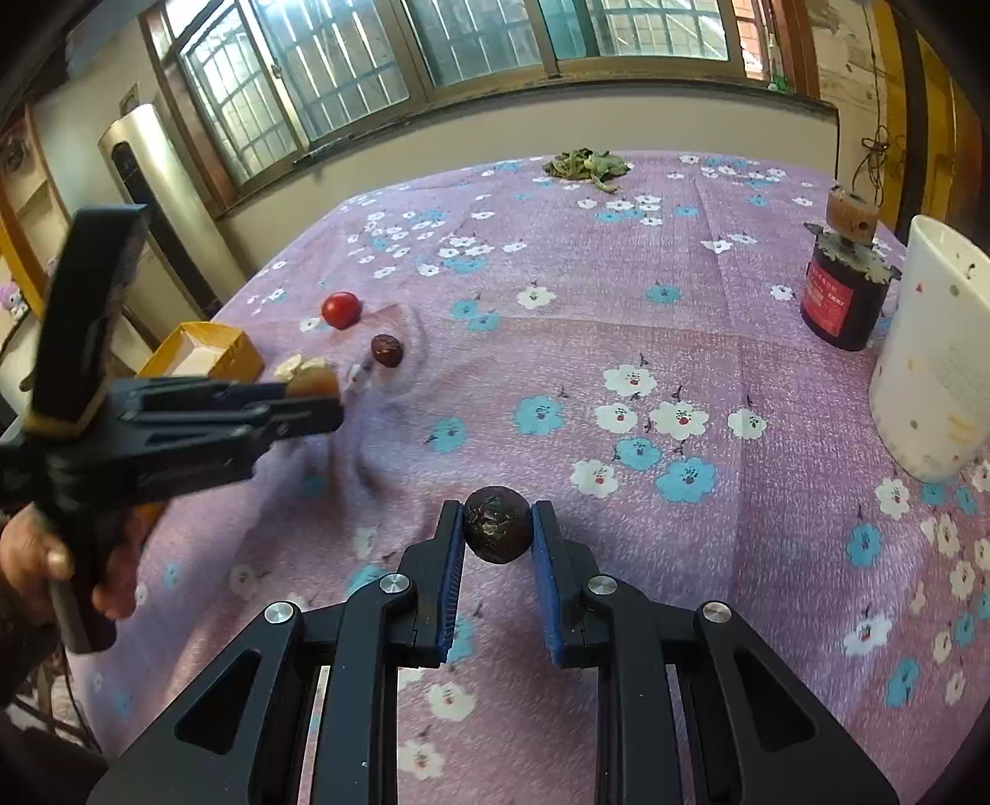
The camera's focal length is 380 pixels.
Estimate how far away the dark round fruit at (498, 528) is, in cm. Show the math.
True size: about 2.4 cm
Endpoints: (498, 486), (498, 564)
Size in pixels = 564 - 486 = 78 px
Distance = focal length * true size / size in pixels = 380 * 2.4 / 78 = 11.7 cm
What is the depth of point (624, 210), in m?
0.319
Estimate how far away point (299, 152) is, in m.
1.254
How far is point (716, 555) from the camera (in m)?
0.121
